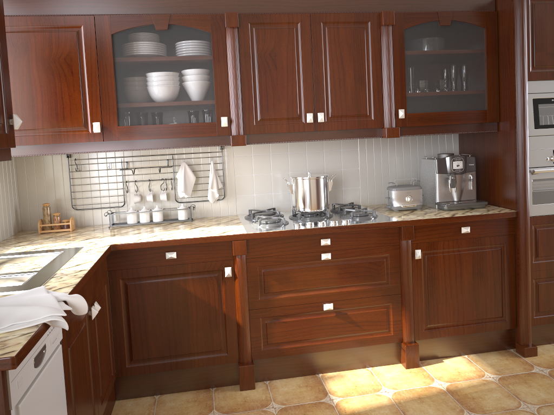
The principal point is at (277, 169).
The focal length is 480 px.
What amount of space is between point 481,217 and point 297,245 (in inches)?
40.4

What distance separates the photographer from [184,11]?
2468mm

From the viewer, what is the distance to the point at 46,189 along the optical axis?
2829 mm

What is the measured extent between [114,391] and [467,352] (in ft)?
6.30

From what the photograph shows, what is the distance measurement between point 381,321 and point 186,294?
1.05 meters

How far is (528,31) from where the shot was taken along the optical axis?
8.64 ft

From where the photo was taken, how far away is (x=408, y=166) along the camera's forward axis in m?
3.18

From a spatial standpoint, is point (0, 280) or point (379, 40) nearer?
point (0, 280)

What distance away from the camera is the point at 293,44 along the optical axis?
2550 millimetres

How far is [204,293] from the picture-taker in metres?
2.43

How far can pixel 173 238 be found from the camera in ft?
7.78

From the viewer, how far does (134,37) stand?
242 cm

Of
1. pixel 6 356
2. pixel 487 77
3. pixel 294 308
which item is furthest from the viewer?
pixel 487 77

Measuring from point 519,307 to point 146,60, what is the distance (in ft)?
7.97

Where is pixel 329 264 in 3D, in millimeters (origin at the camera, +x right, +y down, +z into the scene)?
(277, 505, 2535)

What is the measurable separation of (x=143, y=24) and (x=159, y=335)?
5.18 ft

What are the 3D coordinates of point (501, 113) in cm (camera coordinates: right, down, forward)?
(129, -32, 276)

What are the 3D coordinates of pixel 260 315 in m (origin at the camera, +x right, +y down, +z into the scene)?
(-0.09, 0.76, 2.49)

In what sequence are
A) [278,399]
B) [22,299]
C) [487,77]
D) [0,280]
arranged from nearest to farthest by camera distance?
[22,299] → [0,280] → [278,399] → [487,77]

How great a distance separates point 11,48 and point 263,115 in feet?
4.20

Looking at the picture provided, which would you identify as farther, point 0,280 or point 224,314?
point 224,314

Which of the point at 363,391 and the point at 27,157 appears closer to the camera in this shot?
the point at 363,391

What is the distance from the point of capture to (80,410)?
1730mm
